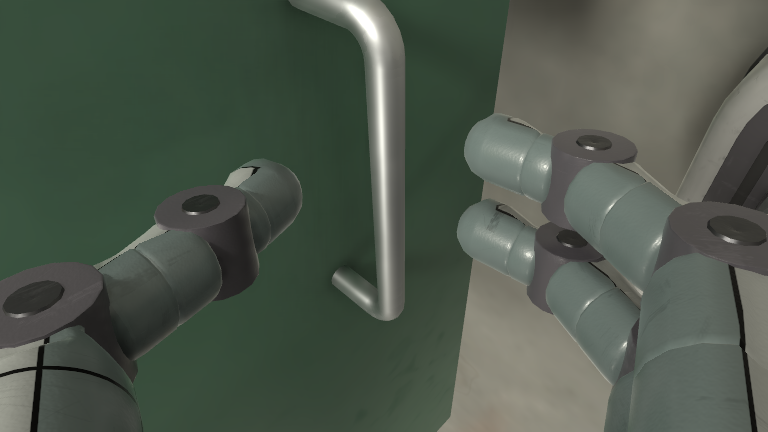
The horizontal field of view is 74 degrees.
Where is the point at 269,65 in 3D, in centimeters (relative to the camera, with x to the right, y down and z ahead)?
(-3.7, -4.9, 16.3)

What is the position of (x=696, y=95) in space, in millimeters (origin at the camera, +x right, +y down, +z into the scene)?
(426, -164, 690)

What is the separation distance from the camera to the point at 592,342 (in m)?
0.096

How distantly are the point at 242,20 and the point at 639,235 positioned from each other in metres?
0.123

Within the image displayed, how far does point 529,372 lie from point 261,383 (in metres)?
1.216

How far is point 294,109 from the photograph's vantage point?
18.0cm

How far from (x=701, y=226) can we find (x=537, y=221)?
3.250 ft

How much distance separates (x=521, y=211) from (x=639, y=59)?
0.398 meters

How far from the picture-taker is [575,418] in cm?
129.1

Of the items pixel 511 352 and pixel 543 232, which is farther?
pixel 511 352

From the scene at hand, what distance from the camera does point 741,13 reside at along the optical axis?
1.990ft

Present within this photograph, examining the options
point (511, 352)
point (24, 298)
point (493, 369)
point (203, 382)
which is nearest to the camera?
point (24, 298)

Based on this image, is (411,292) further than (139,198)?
Yes

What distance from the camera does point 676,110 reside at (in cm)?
71.9

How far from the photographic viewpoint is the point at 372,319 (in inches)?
12.00

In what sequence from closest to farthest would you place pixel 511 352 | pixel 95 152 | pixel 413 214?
pixel 95 152
pixel 413 214
pixel 511 352

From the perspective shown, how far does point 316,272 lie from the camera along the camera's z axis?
23.8 cm

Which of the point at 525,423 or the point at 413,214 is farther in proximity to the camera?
the point at 525,423

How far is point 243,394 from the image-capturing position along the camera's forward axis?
0.243 m

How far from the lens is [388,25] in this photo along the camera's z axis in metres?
0.139

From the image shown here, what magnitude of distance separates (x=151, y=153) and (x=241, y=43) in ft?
0.138

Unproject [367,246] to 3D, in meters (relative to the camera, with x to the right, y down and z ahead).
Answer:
(-0.008, 0.016, 0.260)

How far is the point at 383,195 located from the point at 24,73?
0.105 m
